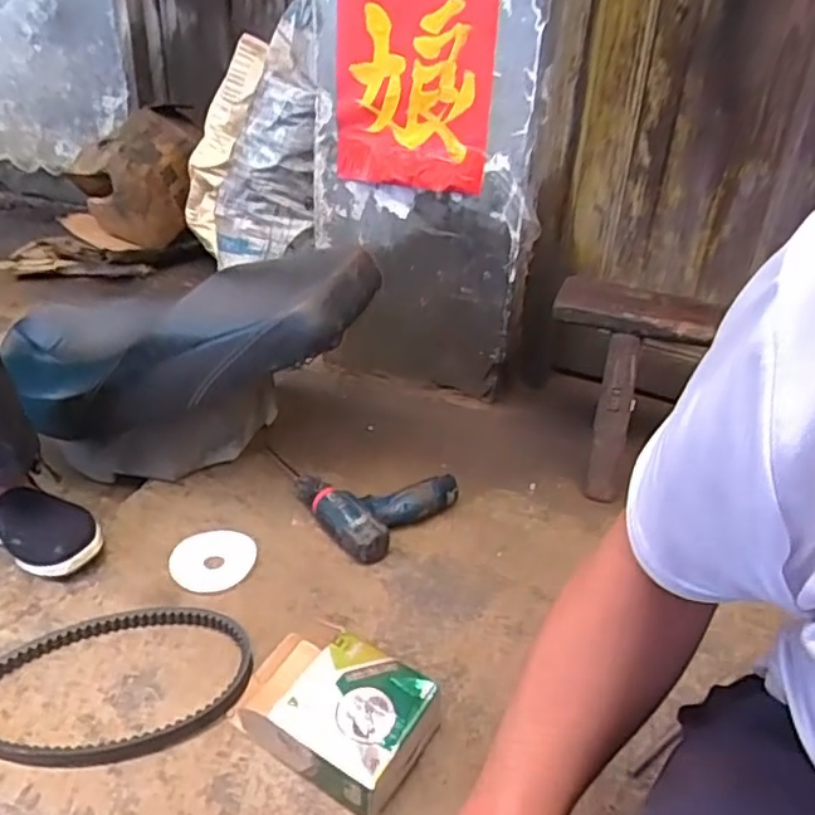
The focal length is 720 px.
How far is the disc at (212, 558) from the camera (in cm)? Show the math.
Opposite edges: (168, 562), (256, 562)
Physical span ≈ 11.2 cm
Span in pixels = 256 − 168 = 88 px
Distance = focal length × physical span / span in pixels = 720 × 11.2 / 88 = 91.6 cm
